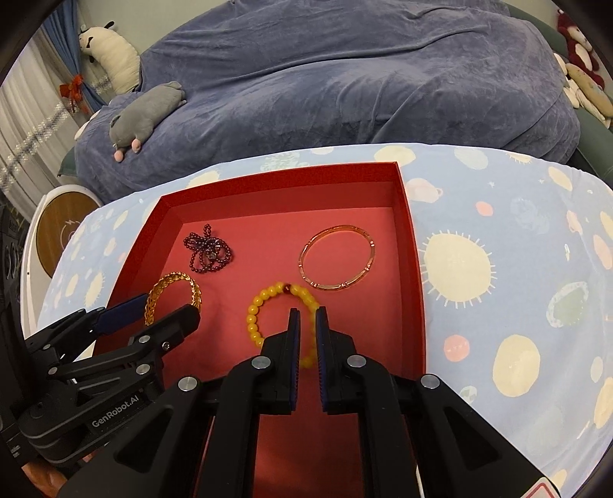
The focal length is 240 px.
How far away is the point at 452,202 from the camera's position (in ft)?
0.61

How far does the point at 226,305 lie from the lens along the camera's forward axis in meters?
0.18

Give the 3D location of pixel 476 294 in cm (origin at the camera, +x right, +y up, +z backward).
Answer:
(12.3, -2.7, -14.0)

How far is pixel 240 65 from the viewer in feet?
2.55

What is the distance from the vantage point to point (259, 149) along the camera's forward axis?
668mm

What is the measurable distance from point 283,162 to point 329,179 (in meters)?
0.11

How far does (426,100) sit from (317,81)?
32.4 cm

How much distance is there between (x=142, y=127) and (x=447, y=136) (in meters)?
1.11

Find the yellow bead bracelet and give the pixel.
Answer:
(253, 314)

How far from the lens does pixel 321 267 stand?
0.600 ft

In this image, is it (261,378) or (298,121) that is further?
(298,121)

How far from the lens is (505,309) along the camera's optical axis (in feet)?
0.42

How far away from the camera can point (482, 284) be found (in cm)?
14.3

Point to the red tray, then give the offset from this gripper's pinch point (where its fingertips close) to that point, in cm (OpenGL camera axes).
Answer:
(416,268), offset (5.5, 3.1, 1.6)

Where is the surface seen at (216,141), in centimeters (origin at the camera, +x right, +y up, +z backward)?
(-29.4, 37.2, -65.7)

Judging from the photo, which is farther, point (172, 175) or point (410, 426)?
point (172, 175)

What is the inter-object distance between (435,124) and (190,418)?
30.07 inches

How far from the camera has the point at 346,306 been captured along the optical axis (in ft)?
0.53

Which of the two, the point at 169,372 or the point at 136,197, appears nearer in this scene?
the point at 169,372
